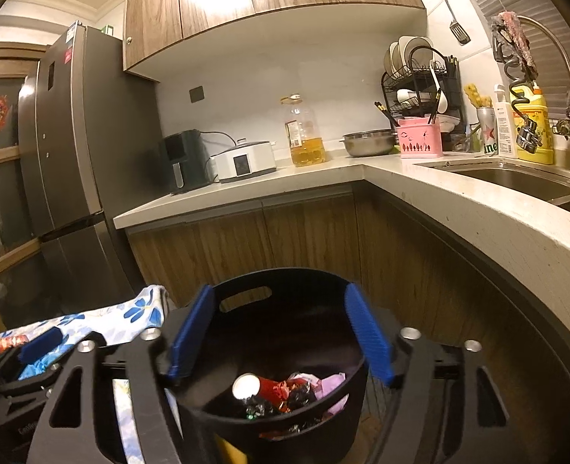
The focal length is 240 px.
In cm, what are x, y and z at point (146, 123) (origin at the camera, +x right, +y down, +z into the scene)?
(-76.9, -60.3, 105.1)

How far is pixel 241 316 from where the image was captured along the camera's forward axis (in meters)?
0.325

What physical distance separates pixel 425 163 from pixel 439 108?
1.286 ft

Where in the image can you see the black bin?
(241, 417)

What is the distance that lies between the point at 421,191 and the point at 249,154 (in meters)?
0.766

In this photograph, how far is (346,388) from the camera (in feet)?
0.452

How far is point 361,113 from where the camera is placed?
1.118m

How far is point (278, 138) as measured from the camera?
1188 millimetres

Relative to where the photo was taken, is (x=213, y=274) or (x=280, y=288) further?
(x=213, y=274)

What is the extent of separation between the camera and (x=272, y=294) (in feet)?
1.089

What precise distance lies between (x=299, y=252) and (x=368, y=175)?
1.120 feet

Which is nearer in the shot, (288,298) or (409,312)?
(288,298)

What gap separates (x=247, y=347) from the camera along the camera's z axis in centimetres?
32.8

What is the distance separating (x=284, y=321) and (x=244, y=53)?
1353 mm

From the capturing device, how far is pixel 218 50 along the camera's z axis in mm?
944

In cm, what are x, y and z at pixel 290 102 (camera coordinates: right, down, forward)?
(2.8, -58.4, 94.9)

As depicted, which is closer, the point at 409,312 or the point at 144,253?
the point at 409,312

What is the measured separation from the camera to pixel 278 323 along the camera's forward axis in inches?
13.18
